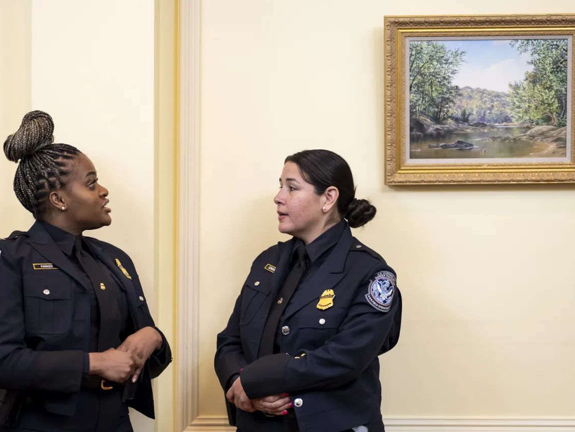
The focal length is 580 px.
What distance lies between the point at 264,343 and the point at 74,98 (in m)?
1.38

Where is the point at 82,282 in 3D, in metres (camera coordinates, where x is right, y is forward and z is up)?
(-0.70, 1.97, -0.23)

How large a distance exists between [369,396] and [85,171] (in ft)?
4.38

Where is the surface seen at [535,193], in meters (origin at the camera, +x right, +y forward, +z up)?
(1.27, 2.99, 0.12)

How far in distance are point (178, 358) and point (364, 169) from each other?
1373mm

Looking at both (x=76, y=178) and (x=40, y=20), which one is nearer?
(x=76, y=178)

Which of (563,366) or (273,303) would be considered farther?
(563,366)

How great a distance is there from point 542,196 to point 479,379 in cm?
99

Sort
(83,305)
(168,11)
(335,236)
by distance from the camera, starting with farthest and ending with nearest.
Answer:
(168,11)
(335,236)
(83,305)

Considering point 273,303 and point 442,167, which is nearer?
point 273,303

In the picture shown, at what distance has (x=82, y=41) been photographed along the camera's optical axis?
2578 mm

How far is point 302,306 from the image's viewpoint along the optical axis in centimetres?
215

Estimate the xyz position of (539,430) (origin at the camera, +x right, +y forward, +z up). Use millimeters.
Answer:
(1276, 2944, -1082)

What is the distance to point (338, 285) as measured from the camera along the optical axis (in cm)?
217

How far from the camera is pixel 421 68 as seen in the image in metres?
2.99

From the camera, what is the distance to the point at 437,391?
117 inches

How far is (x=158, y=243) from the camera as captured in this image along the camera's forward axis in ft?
9.05

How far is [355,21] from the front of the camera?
9.98ft

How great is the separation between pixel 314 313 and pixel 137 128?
1.16 metres

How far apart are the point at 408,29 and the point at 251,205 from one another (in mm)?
1209

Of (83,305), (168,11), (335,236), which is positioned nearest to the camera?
(83,305)

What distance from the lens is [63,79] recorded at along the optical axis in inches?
101

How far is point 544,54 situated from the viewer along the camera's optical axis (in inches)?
118
